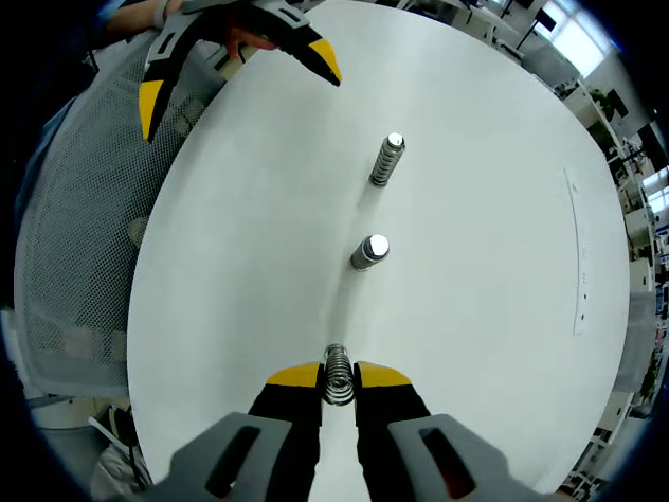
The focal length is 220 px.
- What's the distance to pixel <364, 94> from the camera position? (in cm) A rough figure will do. Leave out the unit.
= 21
- Can you estimate how far pixel <248, 124> is from the spring at <336, 381>? (in cm) A rough figure will do. Leave out the unit.
= 24
- The spring at <336, 381> is it farther from camera than pixel <166, 338>? Answer yes or no.
= no
- For this image, is pixel <248, 124> less than 8 centimetres away from the camera? Answer yes or no.
= no
- Nearer to camera: pixel <312, 145>, or pixel <463, 340>?
= pixel <463, 340>
- Distance from camera to pixel <238, 318>: does it exceed 30 centimetres? Answer yes or no.
= no
- Need depth of pixel <482, 424> from the camera. (in cm) A rough figure will do. Leave out the unit.
= 14
